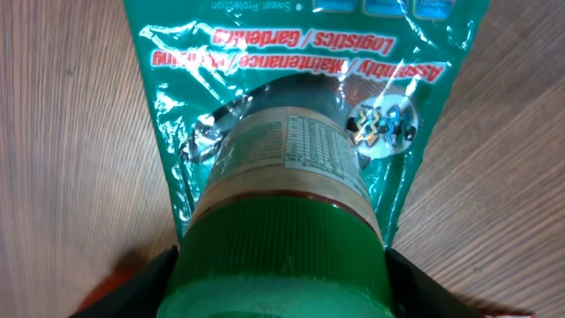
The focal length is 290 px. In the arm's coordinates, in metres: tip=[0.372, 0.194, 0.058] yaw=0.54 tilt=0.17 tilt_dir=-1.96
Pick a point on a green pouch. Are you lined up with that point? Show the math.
Green pouch: pixel (373, 52)
Where the gripper would land: (298, 158)
Offset right in the image ~ 0.029 m
Offset up in the image ~ 0.057 m
Image right, in the arm's axes = (cos(yaw), sin(yaw)) = (cos(0.54), sin(0.54)) = (0.858, 0.514)
Image up, in the arm's axes = (-sin(yaw), cos(yaw)) = (-0.514, 0.858)
Move = offset right * image right + offset up * image up = 0.029 * (0.858, 0.514) + 0.057 * (-0.514, 0.858) = (-0.004, 0.064) m
Target = tip + move = (0.372, 0.194) + (-0.004, 0.064) = (0.368, 0.258) m
Distance to move = sqrt((-0.004)**2 + 0.064**2) = 0.064 m
Lined up (within 0.02 m)? 0.064 >= 0.02, so no
